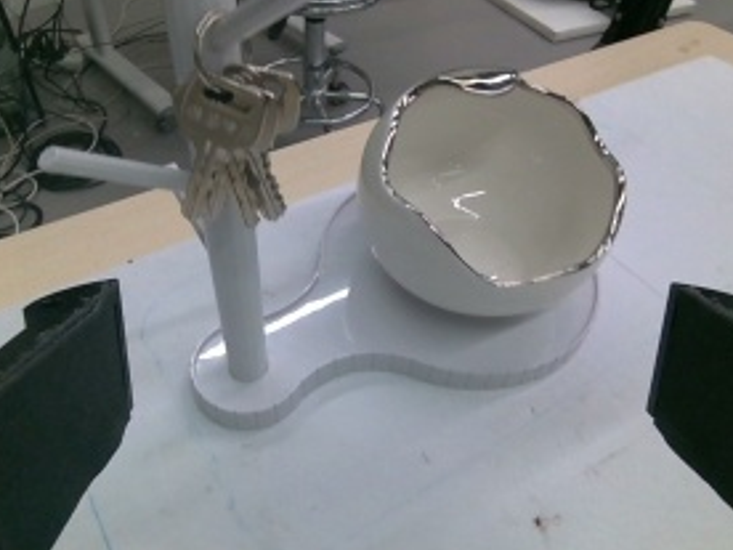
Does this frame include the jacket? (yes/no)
No
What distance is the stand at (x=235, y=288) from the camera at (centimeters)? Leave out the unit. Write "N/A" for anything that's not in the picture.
23.9
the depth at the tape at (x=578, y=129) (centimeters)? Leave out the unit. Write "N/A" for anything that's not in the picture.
N/A
